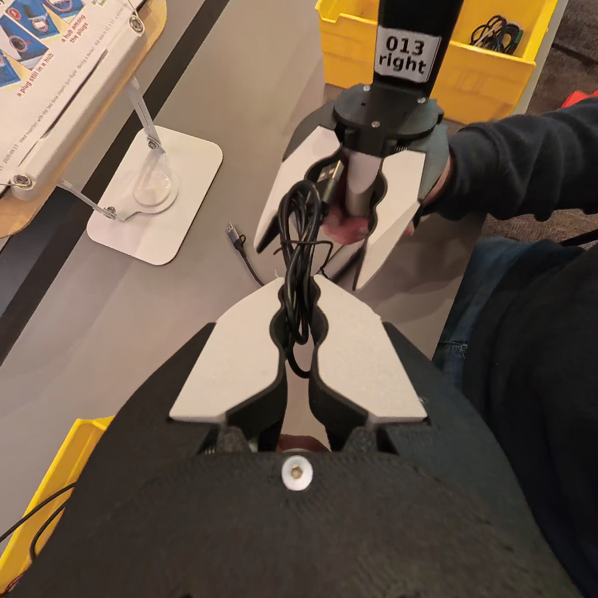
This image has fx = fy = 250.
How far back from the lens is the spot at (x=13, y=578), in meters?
Estimated at 0.254 m.
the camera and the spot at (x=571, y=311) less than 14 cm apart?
No
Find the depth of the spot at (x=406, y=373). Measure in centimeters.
About 7.3 cm from the camera.
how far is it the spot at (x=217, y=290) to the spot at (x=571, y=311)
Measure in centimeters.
roughly 41.8 cm
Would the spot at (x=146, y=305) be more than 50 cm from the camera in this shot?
No
